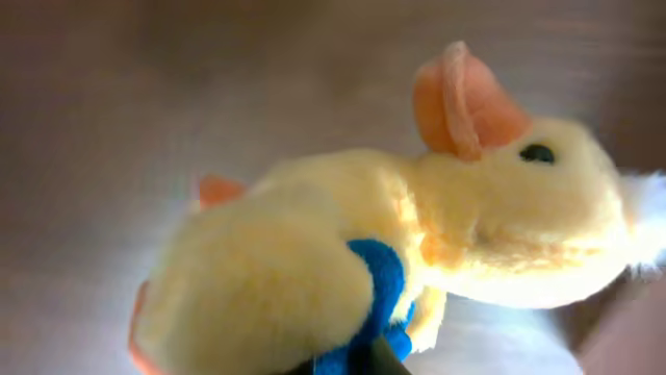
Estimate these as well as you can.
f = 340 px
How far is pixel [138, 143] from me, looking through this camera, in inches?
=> 8.4 in
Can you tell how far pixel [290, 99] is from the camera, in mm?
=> 195 mm
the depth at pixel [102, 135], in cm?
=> 21.4 cm
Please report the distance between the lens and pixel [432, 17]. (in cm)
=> 17.1 cm
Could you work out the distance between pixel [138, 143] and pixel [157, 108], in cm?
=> 2.8 cm
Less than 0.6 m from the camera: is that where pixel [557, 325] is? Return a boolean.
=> true
